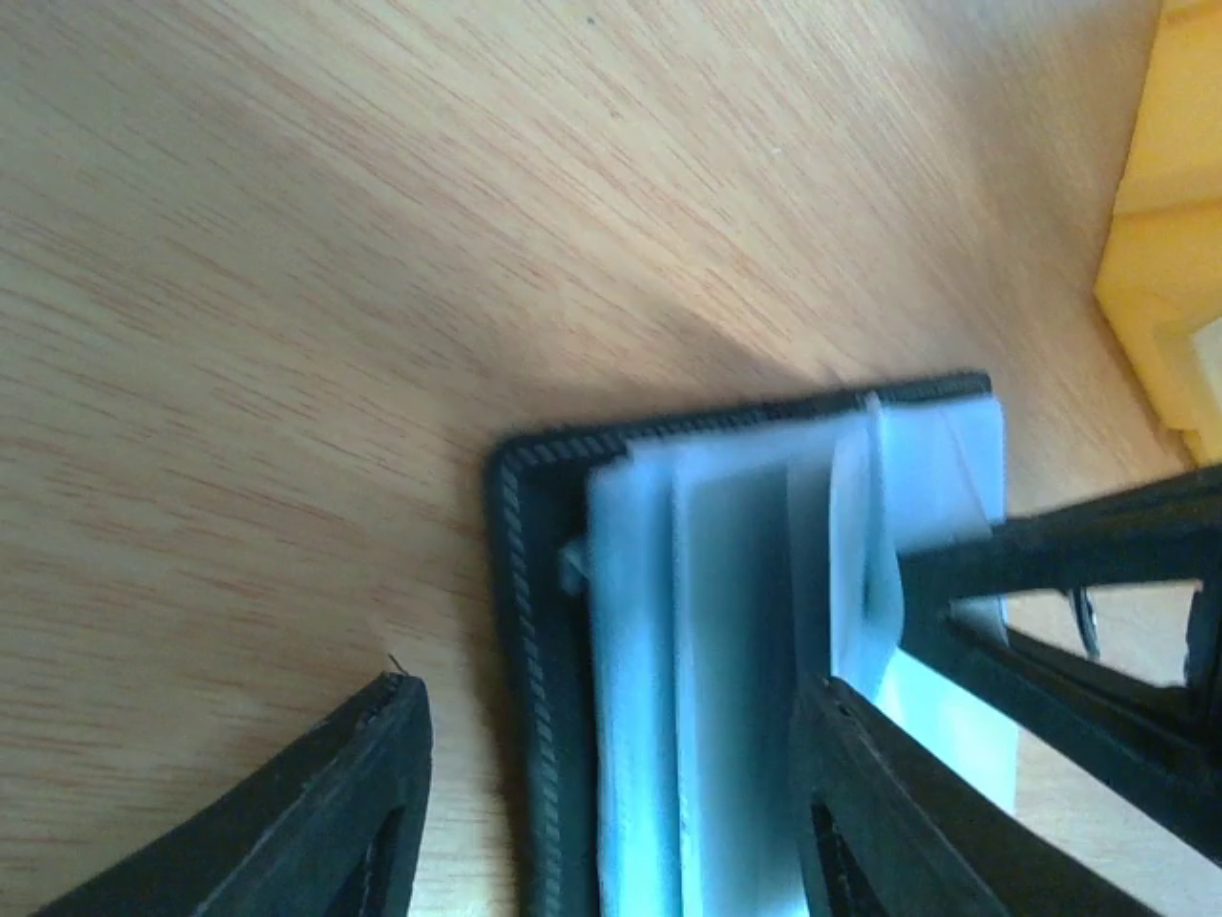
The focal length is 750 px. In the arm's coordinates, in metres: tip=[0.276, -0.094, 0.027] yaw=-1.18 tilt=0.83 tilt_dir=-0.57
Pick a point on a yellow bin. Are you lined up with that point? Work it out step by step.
Yellow bin: pixel (1159, 272)
Spot straight below the gripper: (532, 684)
Gap right in the image ≈ 0.229 m
Gap up in the image ≈ 0.092 m
Image right, in the arm's axes = (cos(yaw), sin(yaw)) = (cos(-1.18), sin(-1.18)) = (0.381, -0.925)
Image up, in the arm's axes = (-sin(yaw), cos(yaw)) = (0.925, 0.381)
Move = gap right × image right + gap up × image up = 0.229 × (0.381, -0.925) + 0.092 × (0.925, 0.381) = (0.172, -0.177) m
Target = tip + move = (0.276, -0.094) + (0.172, -0.177) = (0.448, -0.271) m
Distance to move = √(0.172² + (-0.177)²) = 0.247 m
Lined up (within 0.02 m)? 0.247 ≥ 0.02, so no
